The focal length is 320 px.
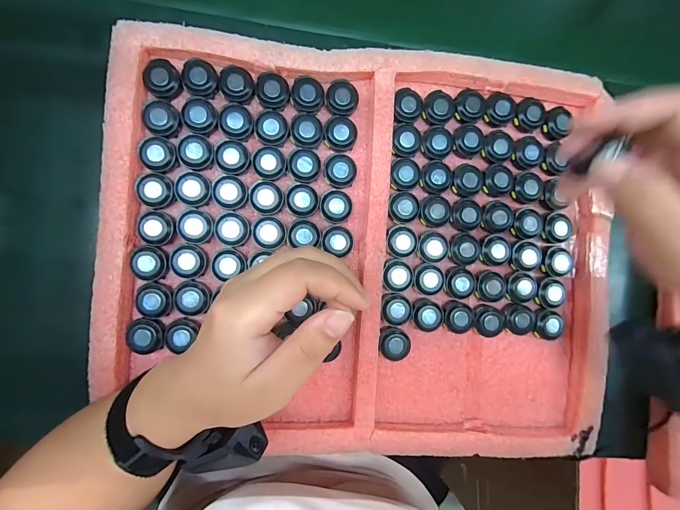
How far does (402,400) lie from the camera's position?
30.3 centimetres

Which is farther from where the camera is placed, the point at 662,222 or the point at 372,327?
the point at 372,327

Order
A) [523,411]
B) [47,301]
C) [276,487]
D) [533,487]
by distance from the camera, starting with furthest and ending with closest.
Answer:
[533,487], [47,301], [523,411], [276,487]

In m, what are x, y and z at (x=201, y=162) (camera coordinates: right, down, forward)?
(-0.119, -0.079, 0.272)

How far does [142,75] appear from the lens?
0.266 m

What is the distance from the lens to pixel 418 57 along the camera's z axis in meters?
0.286

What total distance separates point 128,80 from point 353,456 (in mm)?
411

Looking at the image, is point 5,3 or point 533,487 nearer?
point 5,3

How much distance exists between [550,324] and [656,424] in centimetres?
17.6

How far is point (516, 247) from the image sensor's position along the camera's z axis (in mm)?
304

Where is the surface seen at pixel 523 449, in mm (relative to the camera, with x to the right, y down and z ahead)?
(173, 183, 299)

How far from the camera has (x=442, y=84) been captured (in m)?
0.303

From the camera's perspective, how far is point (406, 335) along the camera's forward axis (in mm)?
296

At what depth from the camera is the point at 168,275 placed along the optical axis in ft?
0.923

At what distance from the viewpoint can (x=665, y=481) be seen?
12.80 inches

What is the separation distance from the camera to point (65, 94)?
390 mm

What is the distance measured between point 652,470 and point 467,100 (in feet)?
1.415

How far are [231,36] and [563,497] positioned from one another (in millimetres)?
705

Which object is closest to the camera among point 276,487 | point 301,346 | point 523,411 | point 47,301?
point 301,346

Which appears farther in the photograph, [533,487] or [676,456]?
[533,487]

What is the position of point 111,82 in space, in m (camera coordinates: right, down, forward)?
(-0.185, -0.140, 0.257)

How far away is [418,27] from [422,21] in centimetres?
1.9

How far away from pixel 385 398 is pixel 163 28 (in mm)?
378
